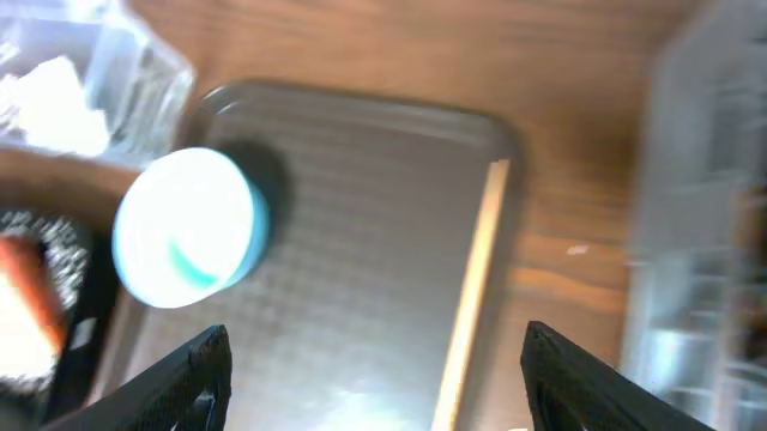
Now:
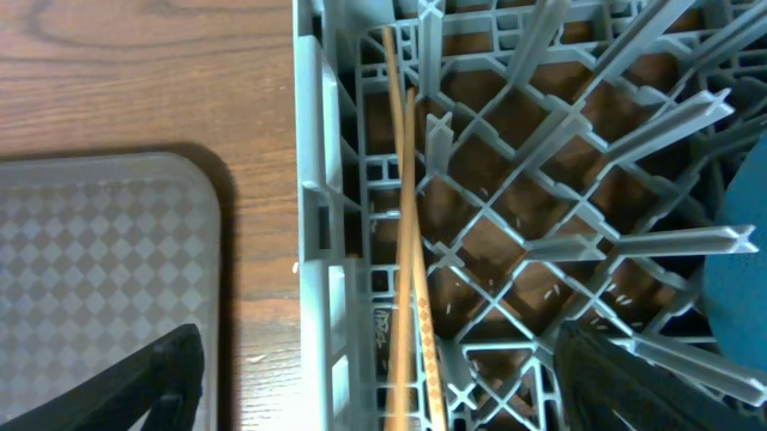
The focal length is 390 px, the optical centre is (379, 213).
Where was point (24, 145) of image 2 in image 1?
[342, 83]
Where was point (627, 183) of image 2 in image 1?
out of view
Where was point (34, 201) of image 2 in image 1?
[343, 132]
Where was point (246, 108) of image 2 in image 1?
[558, 94]
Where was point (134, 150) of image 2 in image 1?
[441, 108]
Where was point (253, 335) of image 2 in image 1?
[523, 299]
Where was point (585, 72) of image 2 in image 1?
out of view
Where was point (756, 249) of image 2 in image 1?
out of view
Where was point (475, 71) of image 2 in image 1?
out of view
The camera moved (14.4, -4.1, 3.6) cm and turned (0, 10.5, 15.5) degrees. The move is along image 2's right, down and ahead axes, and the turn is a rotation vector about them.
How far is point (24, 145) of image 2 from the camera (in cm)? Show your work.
Match in image 1: (342, 83)
Lens distortion: small
Corrected for the turn = (342, 83) rotated by (0, -10.5, -15.5) degrees = (233, 102)
Parallax in x = 233 − 24 = 209 px
Pixels from centre = 233 − 379 = -146 px
Depth = (focal length × move right − pixels from centre × move ahead) ÷ parallax = (390 × 14.4 − (-146) × 3.6) ÷ 209 = (5616 − (-525.6)) ÷ 209 = 6141.6 ÷ 209 = 29.4 cm
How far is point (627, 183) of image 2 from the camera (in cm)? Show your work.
Match in image 1: out of view, so can't triangulate
Depth ≈ 23.1 cm
